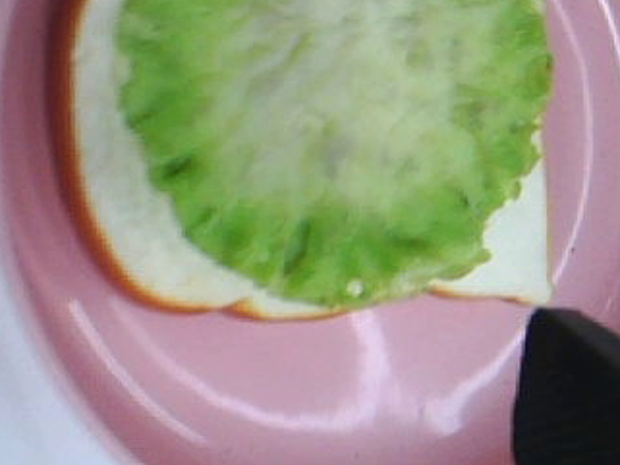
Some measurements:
Prompt: How far away does the spot at [427, 342] sit from the point where this was shot? Use mm.
Response: Approx. 283 millimeters

Prompt: Estimate depth: the spot at [325, 232]. Use mm.
Response: Approx. 236 millimeters

Prompt: Could you work out the distance between the spot at [325, 232] and the spot at [427, 342]? Use mm.
Response: Approx. 64 millimeters

Prompt: Camera-wise, the spot at [619, 136] or the spot at [22, 60], which is closer?
Response: The spot at [22, 60]

Prompt: Tell me if the spot at [12, 2] is beyond 500 millimeters from the camera. (Y/N)
Response: N

Prompt: What's the z-distance of the spot at [134, 253] from the camera? Use mm.
Response: Approx. 221 millimeters

Prompt: Give me the depth of the spot at [253, 236]. Use mm.
Response: Approx. 227 millimeters

